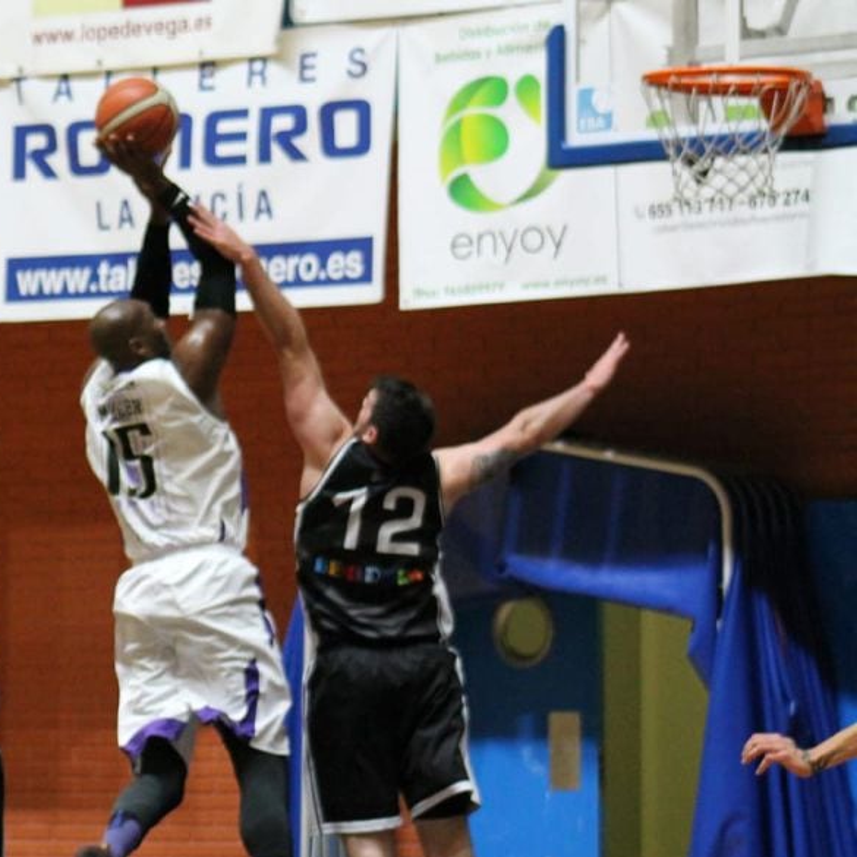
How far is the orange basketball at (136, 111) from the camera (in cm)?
1289.6
